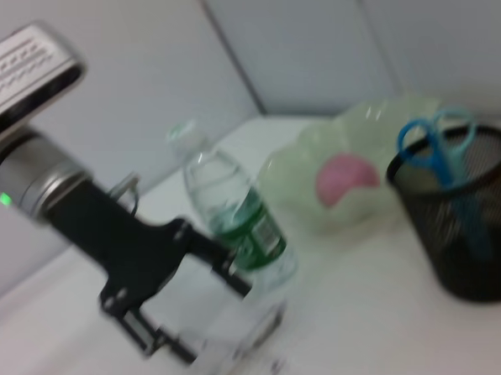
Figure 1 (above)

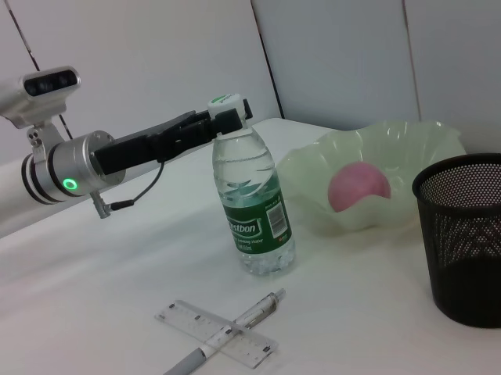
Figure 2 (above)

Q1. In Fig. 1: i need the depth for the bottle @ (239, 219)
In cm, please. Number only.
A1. 44.7

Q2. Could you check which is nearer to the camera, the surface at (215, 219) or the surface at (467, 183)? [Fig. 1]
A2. surface at (467, 183)

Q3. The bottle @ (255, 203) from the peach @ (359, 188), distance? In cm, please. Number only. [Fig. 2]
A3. 12.3

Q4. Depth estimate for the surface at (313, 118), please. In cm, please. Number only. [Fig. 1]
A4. 86.8

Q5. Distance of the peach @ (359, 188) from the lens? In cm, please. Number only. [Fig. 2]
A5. 49.2

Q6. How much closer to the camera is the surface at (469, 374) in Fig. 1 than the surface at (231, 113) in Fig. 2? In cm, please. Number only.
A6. 9.4

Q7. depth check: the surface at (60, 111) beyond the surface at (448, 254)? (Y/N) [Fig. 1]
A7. Y

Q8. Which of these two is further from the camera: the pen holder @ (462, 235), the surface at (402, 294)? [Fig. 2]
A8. surface at (402, 294)

